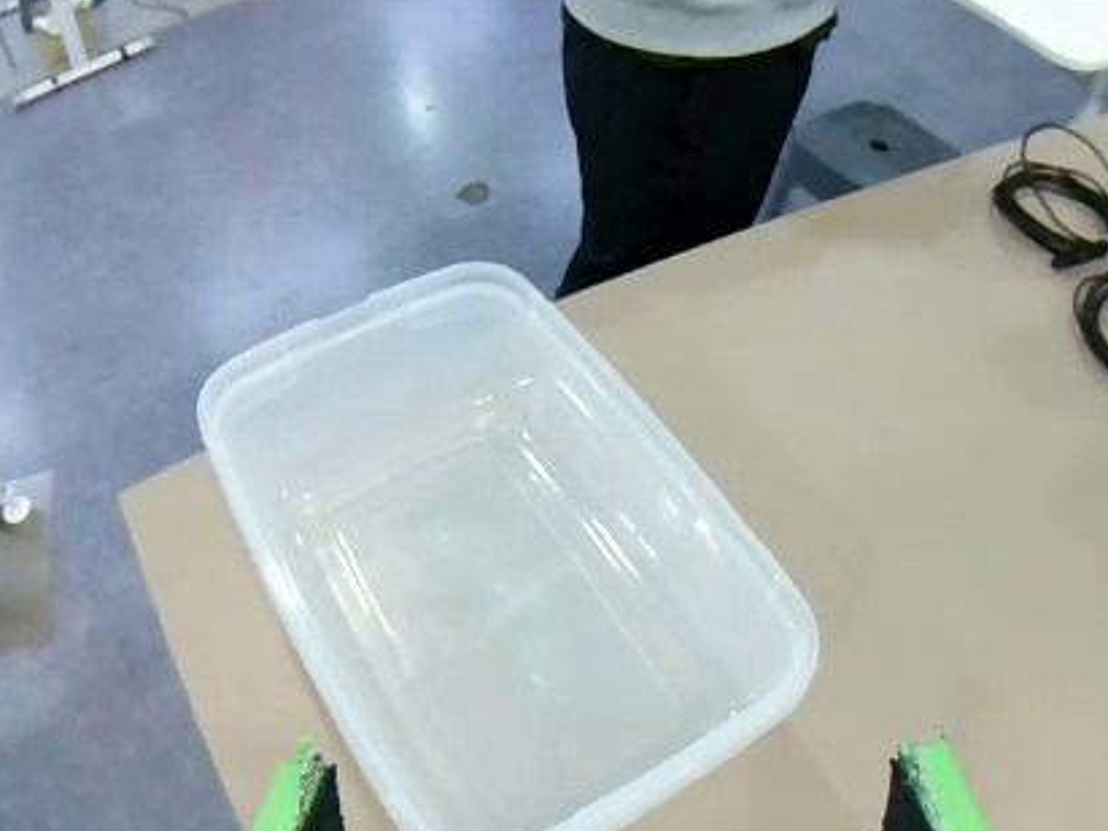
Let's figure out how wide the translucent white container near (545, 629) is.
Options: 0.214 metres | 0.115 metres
0.214 metres
